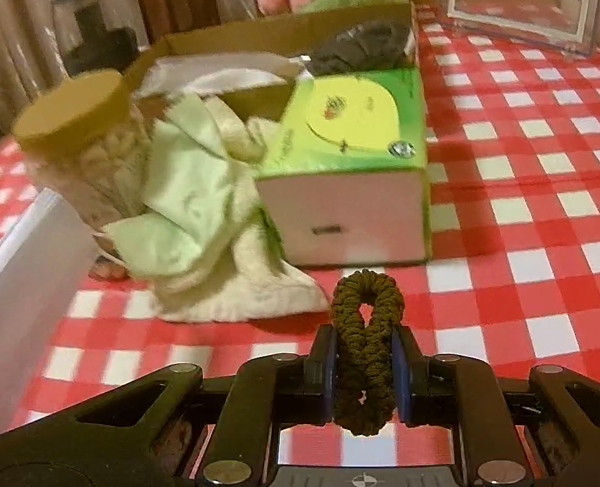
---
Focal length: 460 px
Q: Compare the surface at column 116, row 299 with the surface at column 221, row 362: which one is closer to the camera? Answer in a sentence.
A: That would be the surface at column 221, row 362.
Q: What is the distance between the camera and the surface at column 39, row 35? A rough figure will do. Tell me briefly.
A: Around 160 centimeters.
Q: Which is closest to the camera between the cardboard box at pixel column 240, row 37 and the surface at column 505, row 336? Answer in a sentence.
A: The surface at column 505, row 336 is the nearer one.
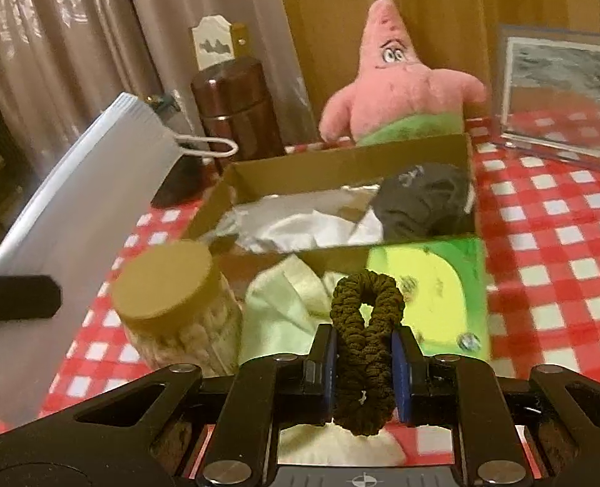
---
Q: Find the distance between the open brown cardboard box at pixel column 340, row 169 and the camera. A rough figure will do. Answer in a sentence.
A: It's roughly 62 centimeters from the lens.
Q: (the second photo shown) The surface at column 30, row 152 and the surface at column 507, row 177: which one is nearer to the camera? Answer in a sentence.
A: The surface at column 507, row 177 is nearer.
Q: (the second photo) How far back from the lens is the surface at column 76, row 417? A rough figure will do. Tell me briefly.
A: About 7 centimeters.
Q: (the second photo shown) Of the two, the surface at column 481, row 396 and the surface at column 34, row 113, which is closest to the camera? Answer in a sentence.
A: The surface at column 481, row 396 is the nearer one.
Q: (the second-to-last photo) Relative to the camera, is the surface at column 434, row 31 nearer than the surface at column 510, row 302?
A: no
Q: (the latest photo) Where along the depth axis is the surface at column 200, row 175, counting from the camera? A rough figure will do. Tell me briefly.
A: Roughly 75 centimeters.
